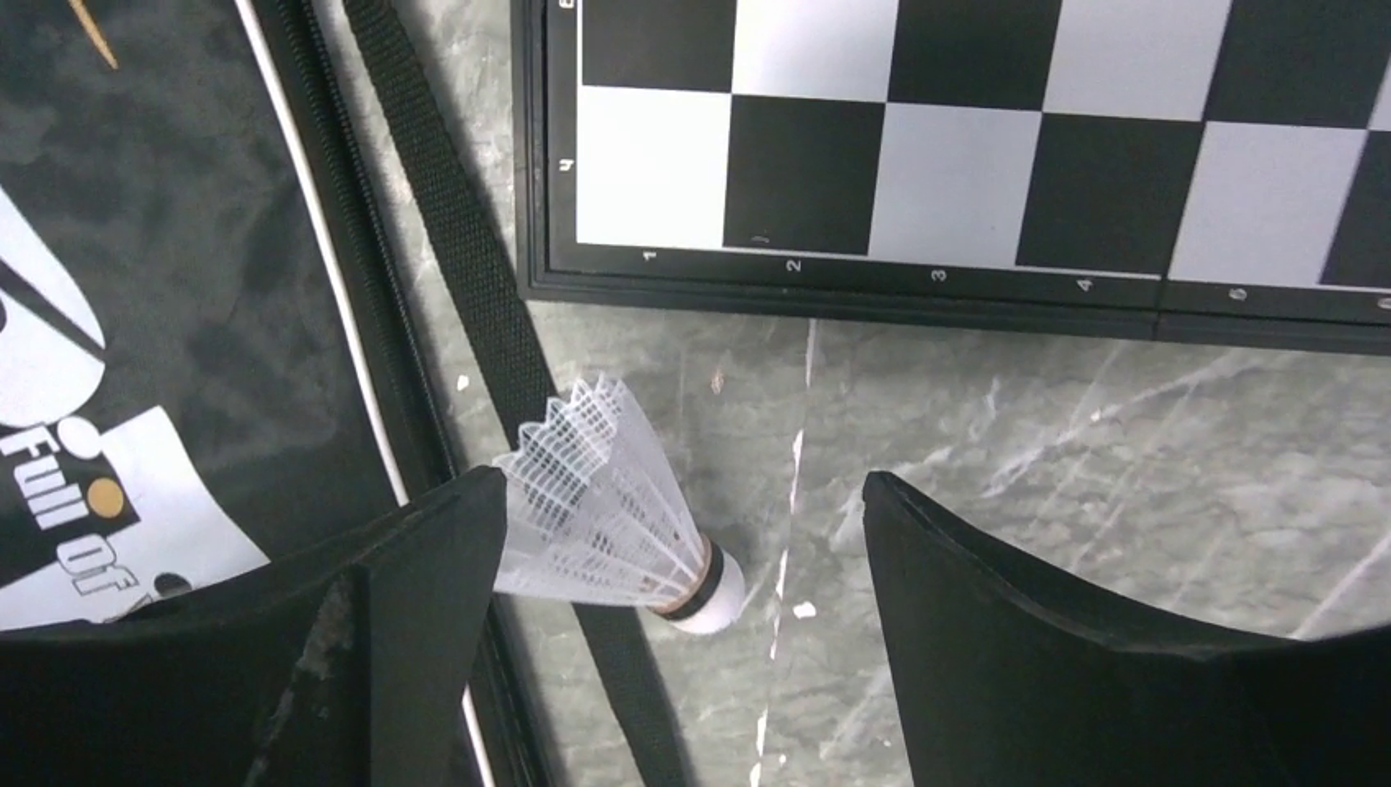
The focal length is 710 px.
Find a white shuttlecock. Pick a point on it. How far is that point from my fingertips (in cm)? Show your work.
Where the fingertips would meet: pixel (680, 479), depth ≈ 14.9 cm
White shuttlecock: pixel (606, 545), depth ≈ 17.6 cm
Forward = object depth − fingertip depth = 17.6 − 14.9 = 2.7 cm
Right of the fingertips ≈ -2.0 cm
Down from the fingertips ≈ 2.0 cm
Total distance = √(forward² + right² + down²) = √(2.7² + (-2.0)² + 2.0²) = 3.9 cm
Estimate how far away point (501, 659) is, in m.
0.235
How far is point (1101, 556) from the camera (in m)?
0.217
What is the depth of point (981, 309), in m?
0.176
